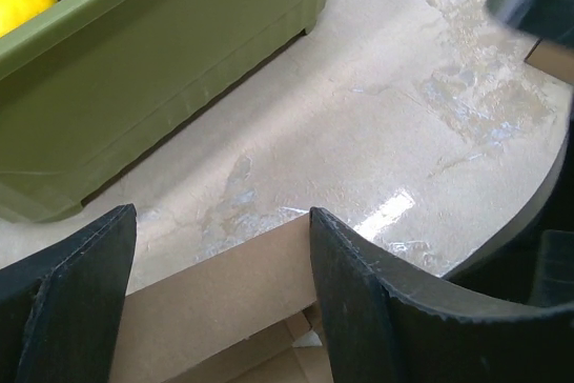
Would the horizontal pixel coordinate of the centre be smaller than that of the green fruit bin @ (x=14, y=135)?
=> no
Does hugging the left side of the frame give more or less clearance from the cardboard @ (x=549, y=57) than hugging the right side?
=> more
